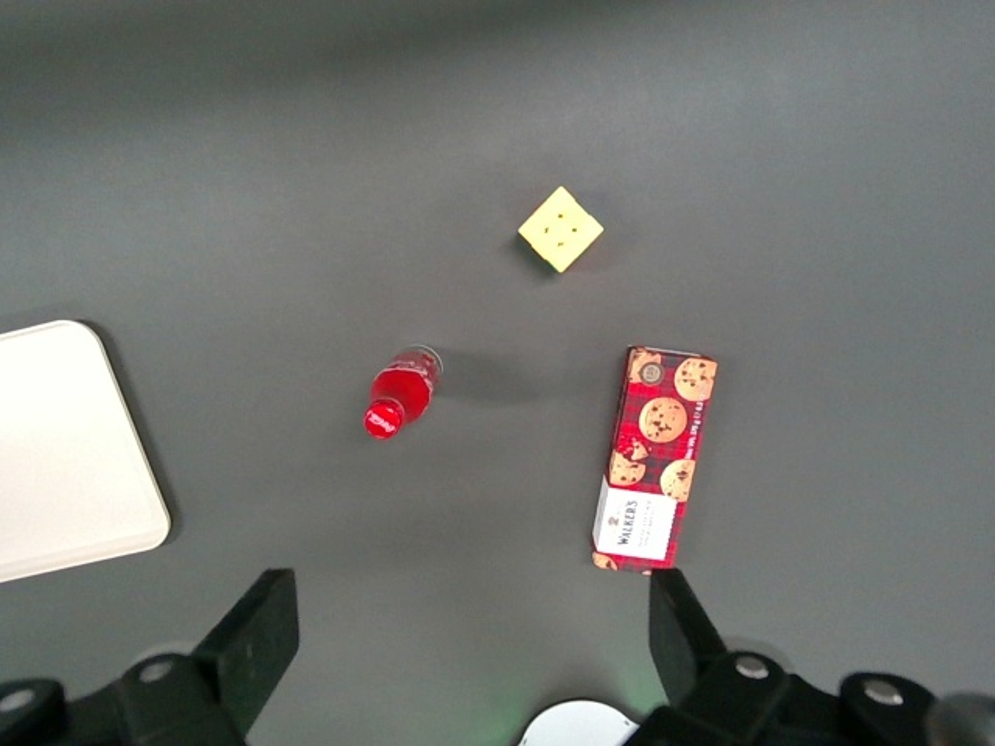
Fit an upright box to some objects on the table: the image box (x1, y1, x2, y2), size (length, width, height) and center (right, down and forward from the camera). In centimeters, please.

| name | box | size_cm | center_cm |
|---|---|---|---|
| red bottle | [364, 345, 442, 440] | [4.5, 4.0, 18.6] | [-7.8, 0.8, 54.0] |

